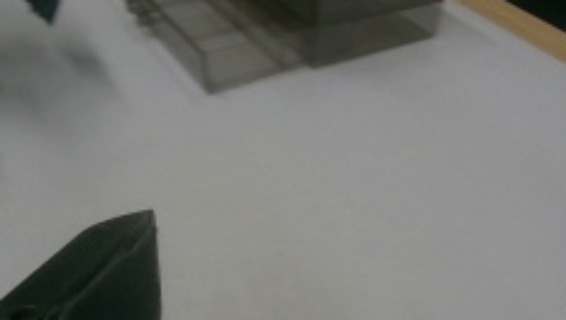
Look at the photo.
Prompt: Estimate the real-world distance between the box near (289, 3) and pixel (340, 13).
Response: 4cm

